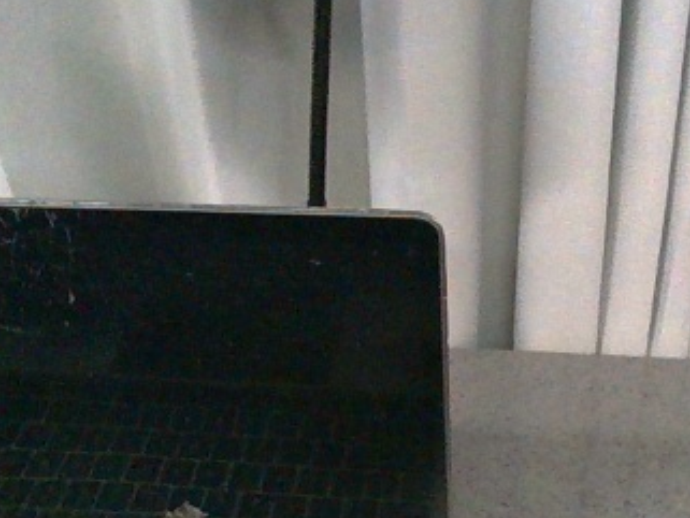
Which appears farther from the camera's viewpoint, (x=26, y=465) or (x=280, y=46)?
(x=280, y=46)

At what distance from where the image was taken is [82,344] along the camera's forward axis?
0.354m

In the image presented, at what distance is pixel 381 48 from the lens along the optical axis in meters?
0.542

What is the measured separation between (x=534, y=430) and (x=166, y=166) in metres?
0.343

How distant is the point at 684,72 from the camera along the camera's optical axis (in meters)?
0.498

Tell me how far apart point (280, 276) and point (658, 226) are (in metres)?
0.326

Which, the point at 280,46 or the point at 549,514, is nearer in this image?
the point at 549,514

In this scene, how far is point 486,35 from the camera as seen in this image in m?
0.542

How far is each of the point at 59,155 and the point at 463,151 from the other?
0.285m

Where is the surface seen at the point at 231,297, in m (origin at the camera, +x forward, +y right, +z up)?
(0.327, -0.041, -0.015)

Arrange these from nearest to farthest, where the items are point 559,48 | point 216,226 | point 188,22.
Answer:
point 216,226, point 559,48, point 188,22

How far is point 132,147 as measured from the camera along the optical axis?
0.675 m

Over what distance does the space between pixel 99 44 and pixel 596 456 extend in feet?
1.427

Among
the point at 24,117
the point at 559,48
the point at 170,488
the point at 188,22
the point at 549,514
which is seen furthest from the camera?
the point at 24,117

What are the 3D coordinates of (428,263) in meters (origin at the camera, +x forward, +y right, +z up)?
(0.302, 0.030, -0.002)

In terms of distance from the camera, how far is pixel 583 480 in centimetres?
48.1

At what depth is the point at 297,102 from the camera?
59.9 centimetres

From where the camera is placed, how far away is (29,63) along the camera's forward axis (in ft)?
1.994

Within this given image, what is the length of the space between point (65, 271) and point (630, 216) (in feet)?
1.188

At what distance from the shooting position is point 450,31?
1.723ft

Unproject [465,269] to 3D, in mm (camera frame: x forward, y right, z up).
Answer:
(614, 87, -8)

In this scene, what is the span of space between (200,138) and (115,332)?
27.1 centimetres
